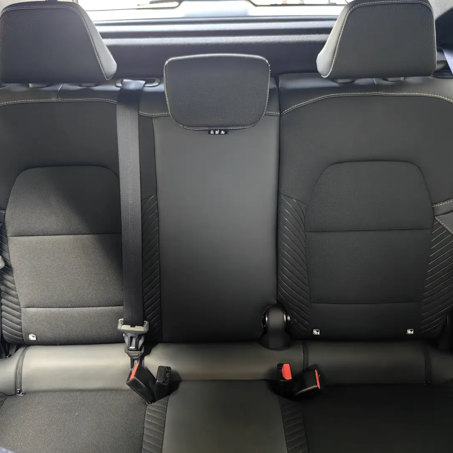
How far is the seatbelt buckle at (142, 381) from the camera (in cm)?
103.3
